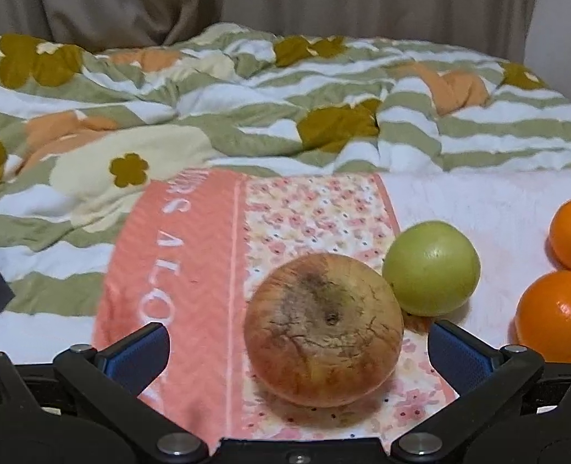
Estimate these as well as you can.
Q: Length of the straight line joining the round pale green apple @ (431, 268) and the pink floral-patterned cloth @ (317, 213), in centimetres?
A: 11.2 centimetres.
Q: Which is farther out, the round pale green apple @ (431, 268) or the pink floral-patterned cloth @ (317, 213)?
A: The pink floral-patterned cloth.
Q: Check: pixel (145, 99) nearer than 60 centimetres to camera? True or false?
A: False.
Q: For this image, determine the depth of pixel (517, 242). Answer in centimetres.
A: 27.0 centimetres.
